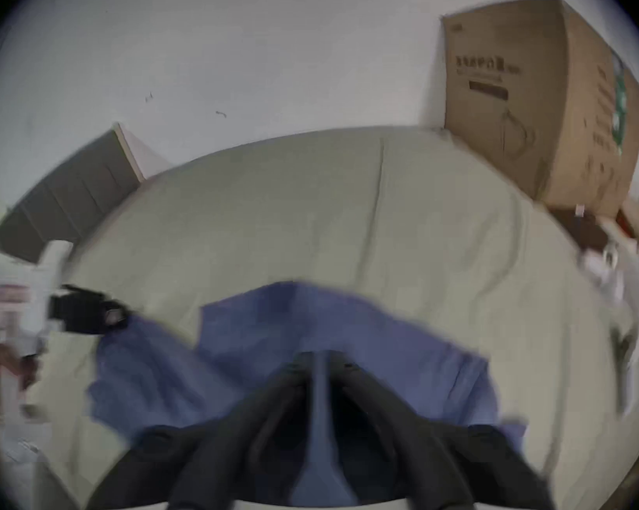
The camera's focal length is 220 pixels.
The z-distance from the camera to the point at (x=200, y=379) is 7.4 inches.
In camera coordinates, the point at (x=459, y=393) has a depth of 5.9 inches.
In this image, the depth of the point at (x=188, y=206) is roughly 19.1 inches.
